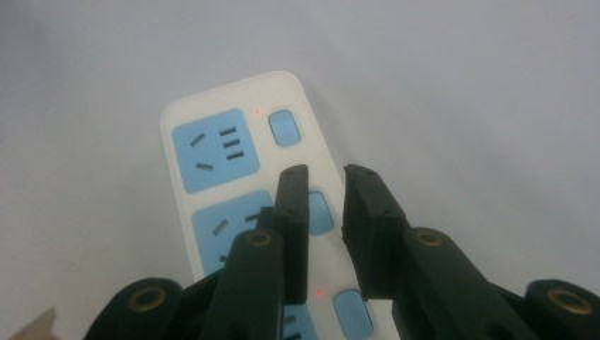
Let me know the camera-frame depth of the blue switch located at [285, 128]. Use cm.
14.5 centimeters

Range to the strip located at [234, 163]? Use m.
0.138 meters

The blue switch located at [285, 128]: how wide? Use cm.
1.1 centimeters

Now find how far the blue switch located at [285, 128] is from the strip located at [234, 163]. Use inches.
1.1 inches

